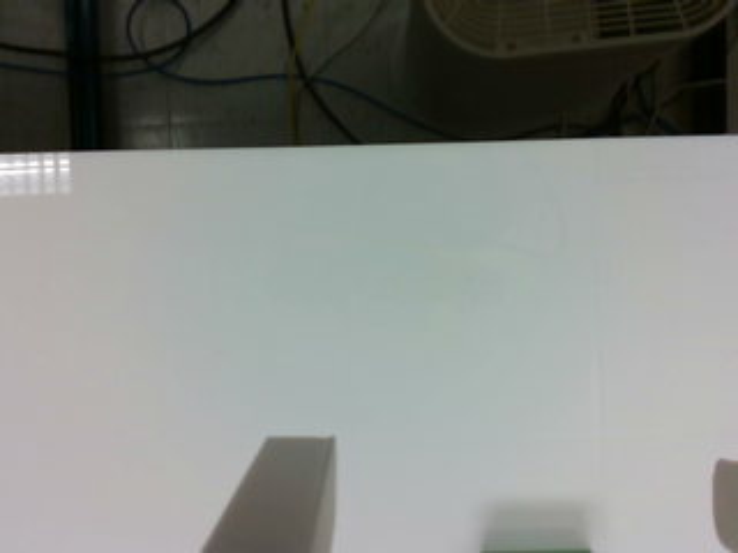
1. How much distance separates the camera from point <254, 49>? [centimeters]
130.2 centimeters
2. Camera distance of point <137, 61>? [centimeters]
130.4 centimeters
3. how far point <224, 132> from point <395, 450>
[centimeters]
104.2 centimeters
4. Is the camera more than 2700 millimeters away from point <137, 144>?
no
